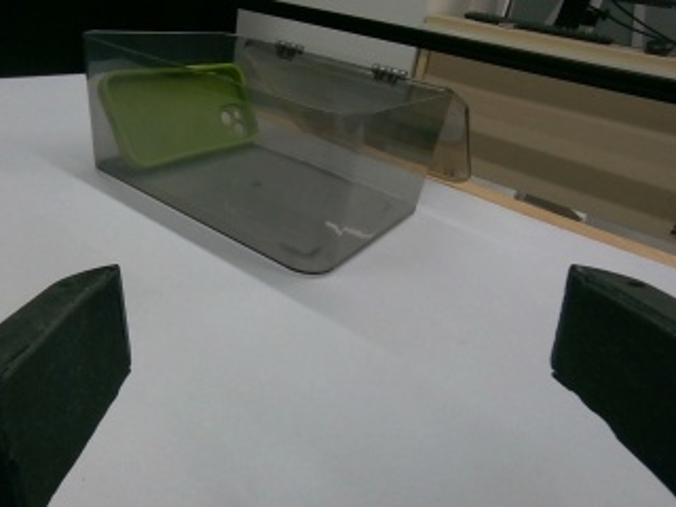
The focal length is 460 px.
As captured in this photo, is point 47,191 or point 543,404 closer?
point 543,404

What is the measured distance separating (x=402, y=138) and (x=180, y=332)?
0.17m

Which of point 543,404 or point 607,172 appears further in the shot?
point 607,172

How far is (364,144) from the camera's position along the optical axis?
0.24 m

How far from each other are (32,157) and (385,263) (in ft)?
0.95

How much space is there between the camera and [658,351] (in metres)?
0.08

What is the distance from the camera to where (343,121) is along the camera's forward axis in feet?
0.76

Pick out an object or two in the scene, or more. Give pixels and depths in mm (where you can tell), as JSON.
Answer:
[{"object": "green phone case", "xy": [174, 113], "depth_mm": 282}, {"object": "smoky see-through plastic box", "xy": [275, 199]}]

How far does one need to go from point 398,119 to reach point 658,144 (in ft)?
4.06

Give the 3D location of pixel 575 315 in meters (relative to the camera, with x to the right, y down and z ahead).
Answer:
(0.045, 0.012, 0.091)

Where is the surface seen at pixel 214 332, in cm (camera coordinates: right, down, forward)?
(-6.1, 3.9, 21.9)

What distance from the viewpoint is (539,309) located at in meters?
0.30

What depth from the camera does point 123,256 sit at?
257 mm

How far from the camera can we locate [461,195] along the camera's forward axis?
1.473 feet

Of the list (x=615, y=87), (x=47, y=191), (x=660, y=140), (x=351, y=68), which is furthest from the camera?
(x=660, y=140)

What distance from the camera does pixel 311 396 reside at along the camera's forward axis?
0.650 ft

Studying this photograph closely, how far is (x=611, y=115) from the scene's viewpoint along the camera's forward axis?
1.25 m
